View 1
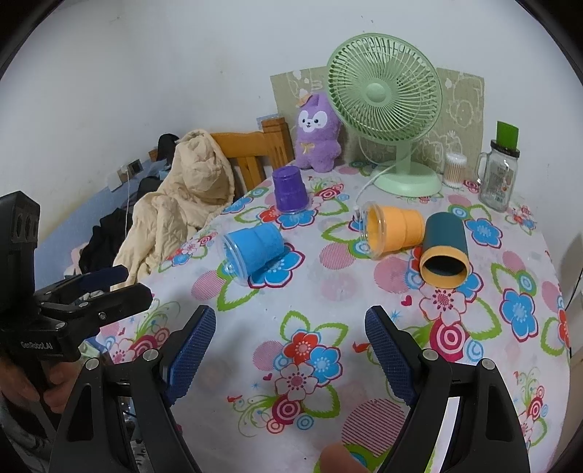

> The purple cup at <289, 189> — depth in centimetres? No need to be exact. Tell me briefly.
About 40 cm.
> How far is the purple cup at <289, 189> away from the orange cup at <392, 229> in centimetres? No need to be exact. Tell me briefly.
Around 21 cm.
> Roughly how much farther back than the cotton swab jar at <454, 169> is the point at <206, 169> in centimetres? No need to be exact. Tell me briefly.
The point at <206, 169> sits 32 cm further back.
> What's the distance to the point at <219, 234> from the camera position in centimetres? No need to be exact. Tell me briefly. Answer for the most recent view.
The depth is 43 cm.
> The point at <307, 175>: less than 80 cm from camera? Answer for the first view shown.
Yep.
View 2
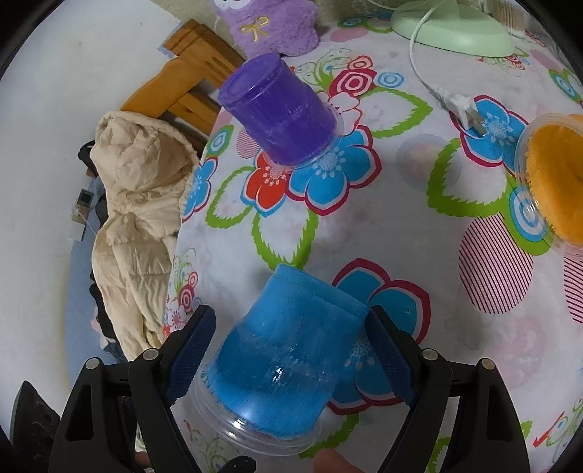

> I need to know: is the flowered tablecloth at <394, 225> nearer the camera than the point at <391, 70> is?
Yep.
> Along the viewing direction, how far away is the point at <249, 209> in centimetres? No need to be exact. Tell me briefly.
Close to 19 cm.
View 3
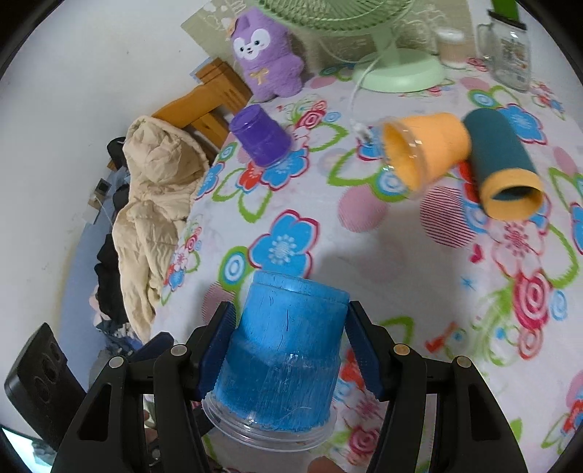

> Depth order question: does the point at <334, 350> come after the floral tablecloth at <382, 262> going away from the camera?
Nope.
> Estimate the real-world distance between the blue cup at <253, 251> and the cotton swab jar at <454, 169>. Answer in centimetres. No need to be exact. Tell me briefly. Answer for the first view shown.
It's about 47 cm.
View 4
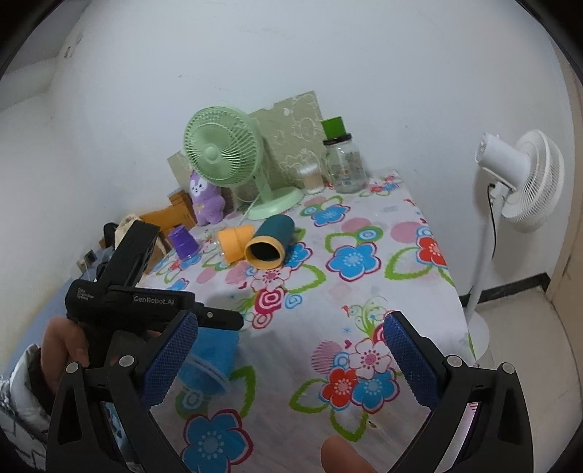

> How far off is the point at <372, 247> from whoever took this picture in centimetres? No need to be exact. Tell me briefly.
The point at <372, 247> sits about 32 cm away.
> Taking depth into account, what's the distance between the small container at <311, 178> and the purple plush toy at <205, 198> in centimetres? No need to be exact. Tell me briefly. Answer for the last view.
Close to 35 cm.
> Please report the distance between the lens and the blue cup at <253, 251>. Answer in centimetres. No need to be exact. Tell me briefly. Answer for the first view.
About 29 cm from the camera.
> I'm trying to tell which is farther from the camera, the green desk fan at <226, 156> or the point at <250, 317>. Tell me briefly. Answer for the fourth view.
The green desk fan at <226, 156> is the farther one.
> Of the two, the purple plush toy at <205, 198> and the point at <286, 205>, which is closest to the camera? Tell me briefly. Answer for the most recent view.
The point at <286, 205> is closer to the camera.
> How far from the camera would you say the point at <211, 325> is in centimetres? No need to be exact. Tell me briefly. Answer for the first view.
About 11 cm.
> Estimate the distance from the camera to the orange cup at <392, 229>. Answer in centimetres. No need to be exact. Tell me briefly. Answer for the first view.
I'd say 26 cm.
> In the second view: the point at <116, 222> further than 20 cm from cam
Yep.
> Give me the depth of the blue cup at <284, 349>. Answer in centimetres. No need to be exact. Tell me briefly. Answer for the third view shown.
I'd say 9 cm.
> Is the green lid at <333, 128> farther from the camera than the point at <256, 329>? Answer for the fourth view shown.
Yep.
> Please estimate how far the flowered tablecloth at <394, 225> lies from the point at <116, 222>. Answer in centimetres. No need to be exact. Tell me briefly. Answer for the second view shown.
About 53 cm.
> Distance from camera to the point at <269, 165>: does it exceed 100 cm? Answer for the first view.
Nope.
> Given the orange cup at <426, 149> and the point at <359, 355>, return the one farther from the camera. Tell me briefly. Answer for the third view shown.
The orange cup at <426, 149>.
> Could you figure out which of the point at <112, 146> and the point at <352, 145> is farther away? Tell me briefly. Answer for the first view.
Probably the point at <112, 146>.
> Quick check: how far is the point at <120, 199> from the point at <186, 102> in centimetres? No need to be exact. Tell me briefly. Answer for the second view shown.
Approximately 30 cm.
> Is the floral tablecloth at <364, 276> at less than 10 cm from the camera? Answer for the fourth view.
Nope.
